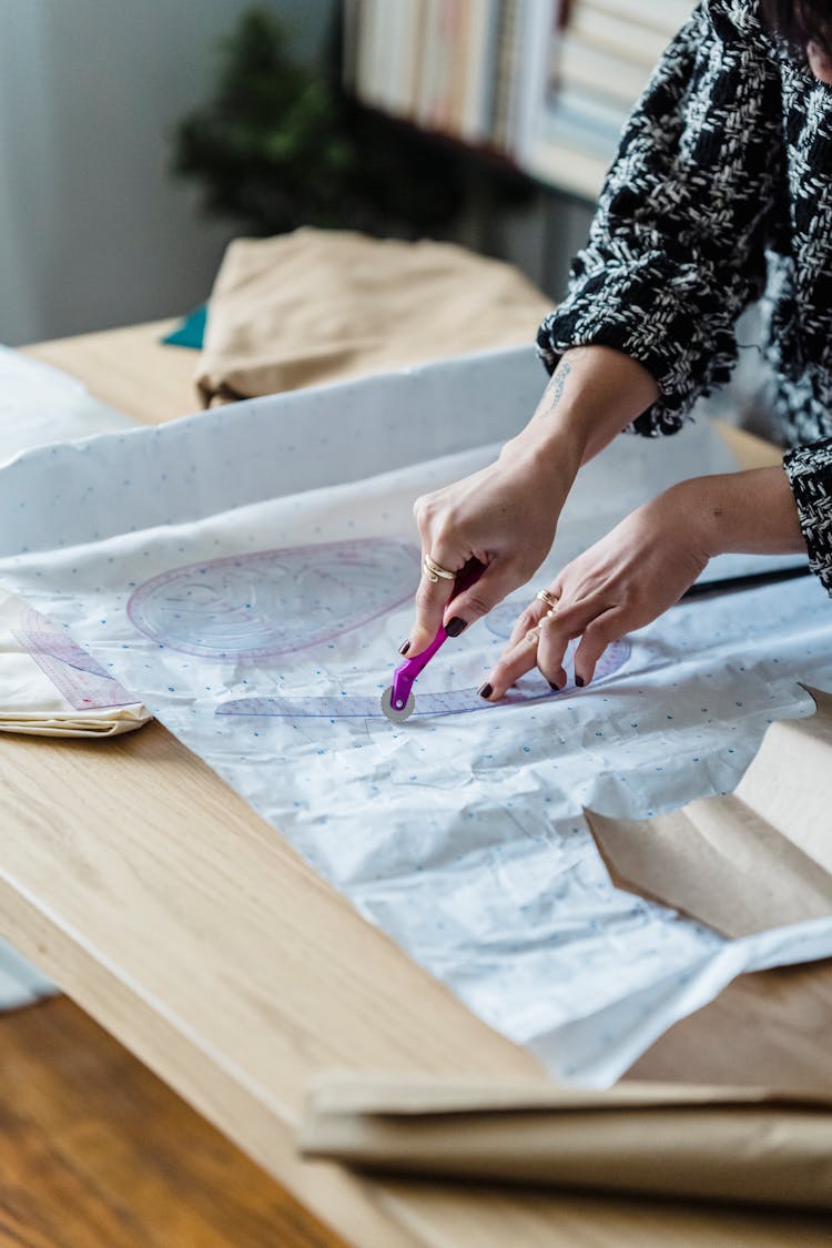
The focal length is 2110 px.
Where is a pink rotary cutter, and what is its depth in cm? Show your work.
Pixel: (419, 661)
Opposite edges: (388, 718), (478, 559)
Size in the image = √((478 - 388)² + (718 - 559)²) = 183 px
Real size ≈ 11.9 cm
Distance from the camera = focal length · real size / size in the image = 2110 · 11.9 / 183 = 137.2 cm
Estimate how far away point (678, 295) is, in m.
1.522
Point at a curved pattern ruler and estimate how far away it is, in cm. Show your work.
Pixel: (424, 700)
Opposite edges: (214, 711), (627, 659)
Size in the image = √((627 - 214)² + (711 - 659)²) = 416 px
Real size ≈ 27.2 cm
Distance from the camera = focal length · real size / size in the image = 2110 · 27.2 / 416 = 138.0 cm
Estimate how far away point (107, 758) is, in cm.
132.3
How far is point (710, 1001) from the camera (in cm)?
116.9
